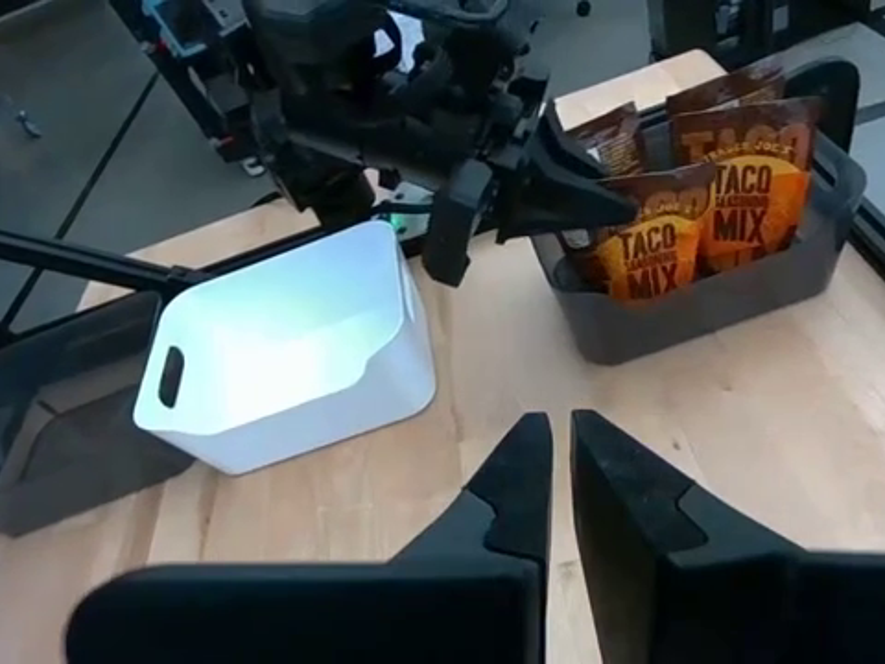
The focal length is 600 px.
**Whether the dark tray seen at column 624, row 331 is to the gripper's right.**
Yes.

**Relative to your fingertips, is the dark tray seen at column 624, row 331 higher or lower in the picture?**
Higher.

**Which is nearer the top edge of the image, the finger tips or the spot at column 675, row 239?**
The spot at column 675, row 239.

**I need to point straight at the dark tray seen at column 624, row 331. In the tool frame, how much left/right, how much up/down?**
Right: 7.0 centimeters / down: 7.5 centimeters.

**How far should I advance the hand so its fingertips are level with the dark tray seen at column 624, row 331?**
26.2 centimeters.

